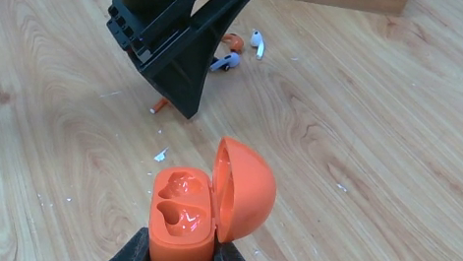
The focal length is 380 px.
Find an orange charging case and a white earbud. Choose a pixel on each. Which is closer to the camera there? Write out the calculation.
Orange charging case: at (193, 206), depth ≈ 12.4 cm
White earbud: at (258, 43), depth ≈ 41.7 cm
Depths: 12.4 < 41.7
Answer: orange charging case
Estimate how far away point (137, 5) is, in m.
0.269
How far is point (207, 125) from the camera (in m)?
0.361
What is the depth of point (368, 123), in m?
0.365
